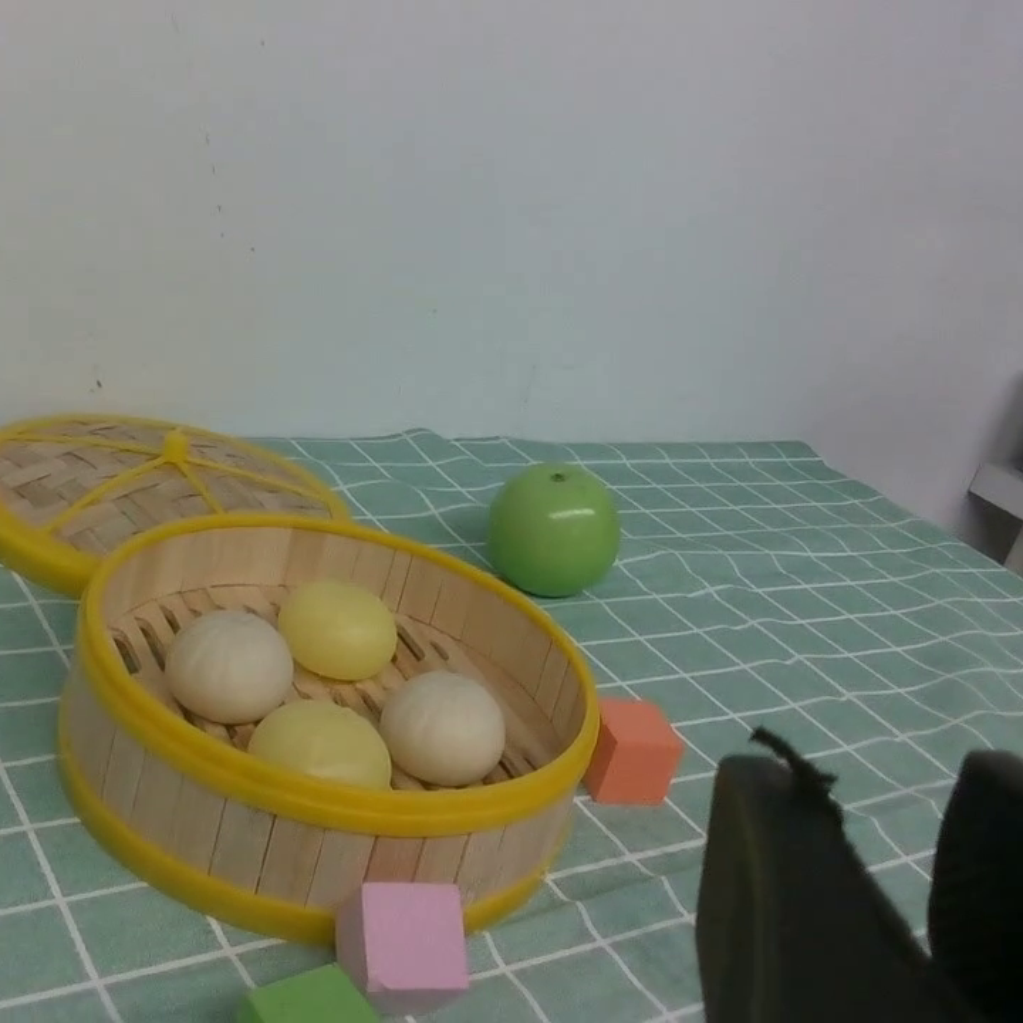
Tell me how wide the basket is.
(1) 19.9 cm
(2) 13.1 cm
1

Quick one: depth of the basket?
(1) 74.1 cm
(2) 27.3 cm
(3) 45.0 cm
3

